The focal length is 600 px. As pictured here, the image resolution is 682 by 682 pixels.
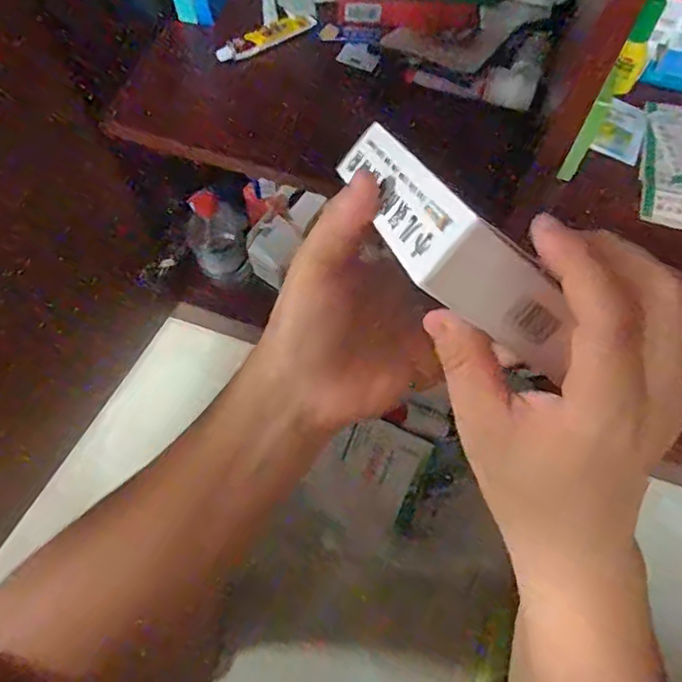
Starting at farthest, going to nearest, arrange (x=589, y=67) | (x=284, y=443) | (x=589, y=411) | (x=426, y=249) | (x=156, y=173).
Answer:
(x=156, y=173), (x=589, y=67), (x=284, y=443), (x=426, y=249), (x=589, y=411)

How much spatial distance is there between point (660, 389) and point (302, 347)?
0.474 ft

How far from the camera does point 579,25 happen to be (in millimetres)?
503

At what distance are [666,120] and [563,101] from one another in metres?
0.10

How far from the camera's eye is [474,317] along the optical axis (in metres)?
0.23

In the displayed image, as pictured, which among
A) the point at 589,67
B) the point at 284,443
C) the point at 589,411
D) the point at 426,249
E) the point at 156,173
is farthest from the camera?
the point at 156,173

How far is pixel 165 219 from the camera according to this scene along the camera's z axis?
2.378 feet

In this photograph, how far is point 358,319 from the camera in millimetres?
276

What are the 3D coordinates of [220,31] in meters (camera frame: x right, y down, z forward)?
(-0.132, -0.338, 0.632)

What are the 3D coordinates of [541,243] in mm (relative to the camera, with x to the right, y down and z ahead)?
(66, -32, 198)

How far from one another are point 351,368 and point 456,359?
0.210 ft

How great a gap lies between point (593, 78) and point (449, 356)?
398 mm

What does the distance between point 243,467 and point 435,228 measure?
0.470ft

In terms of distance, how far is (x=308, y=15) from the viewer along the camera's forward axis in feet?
1.93

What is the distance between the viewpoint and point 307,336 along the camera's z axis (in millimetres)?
275

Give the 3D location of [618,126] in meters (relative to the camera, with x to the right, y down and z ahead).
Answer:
(0.254, -0.197, 0.541)

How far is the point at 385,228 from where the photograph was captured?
0.25 m

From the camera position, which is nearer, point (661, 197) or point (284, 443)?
point (284, 443)

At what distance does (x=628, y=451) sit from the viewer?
0.649 ft

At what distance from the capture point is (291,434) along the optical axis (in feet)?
0.93

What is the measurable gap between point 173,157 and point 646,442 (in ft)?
2.00

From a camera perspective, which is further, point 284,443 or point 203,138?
point 203,138

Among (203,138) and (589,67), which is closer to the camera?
(589,67)
